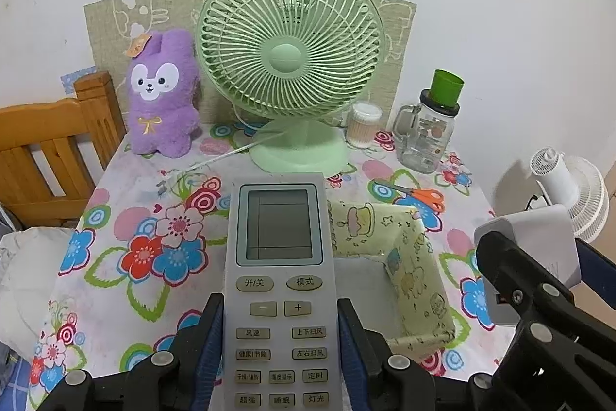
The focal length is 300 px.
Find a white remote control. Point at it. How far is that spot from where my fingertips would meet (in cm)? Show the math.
Where the fingertips would meet: at (277, 303), depth ≈ 13.1 cm
White remote control: at (280, 328), depth ≈ 10.3 cm
Forward = object depth − fingertip depth = 10.3 − 13.1 = -2.8 cm
Right of the fingertips ≈ 0.1 cm
Down from the fingertips ≈ 0.2 cm
Straight-line distance = √(forward² + right² + down²) = √((-2.8)² + 0.1² + 0.2²) = 2.8 cm
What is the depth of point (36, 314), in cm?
34.7
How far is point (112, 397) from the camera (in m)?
0.062
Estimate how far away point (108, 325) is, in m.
0.295
